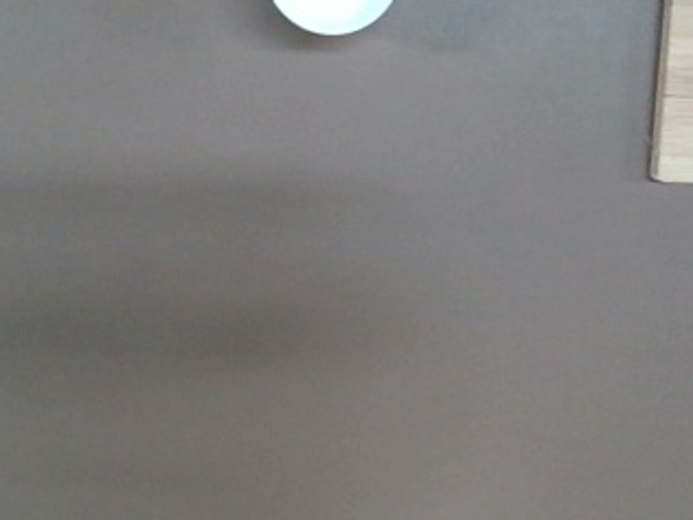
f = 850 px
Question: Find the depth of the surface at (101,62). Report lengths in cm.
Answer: 55.2 cm

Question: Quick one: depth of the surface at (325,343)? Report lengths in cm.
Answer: 58.7 cm

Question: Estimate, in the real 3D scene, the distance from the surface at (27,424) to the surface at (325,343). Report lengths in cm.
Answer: 21.9 cm

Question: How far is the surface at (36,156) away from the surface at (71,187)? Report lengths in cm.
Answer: 3.0 cm

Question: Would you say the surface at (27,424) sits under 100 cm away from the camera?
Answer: Yes

